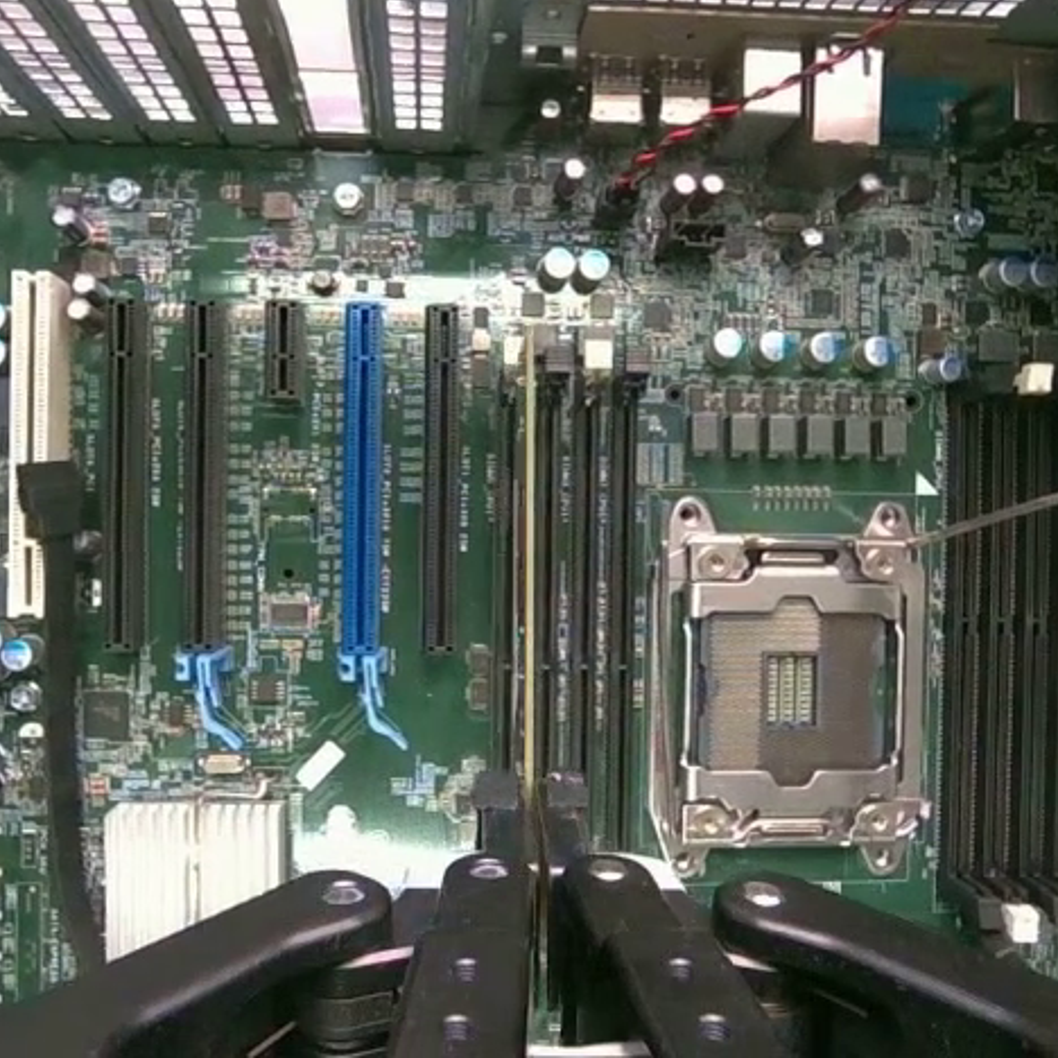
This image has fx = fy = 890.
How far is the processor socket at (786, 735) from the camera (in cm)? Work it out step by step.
Physical span ≈ 8.2 cm
Endpoints: (786, 539), (786, 844)
Span in pixels = 844 - 539 = 305 px
Distance from the camera = focal length · physical span / span in pixels = 890 · 8.2 / 305 = 23.9 cm
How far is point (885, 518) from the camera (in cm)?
24.3
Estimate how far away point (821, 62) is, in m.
0.211
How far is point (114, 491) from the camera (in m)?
0.225
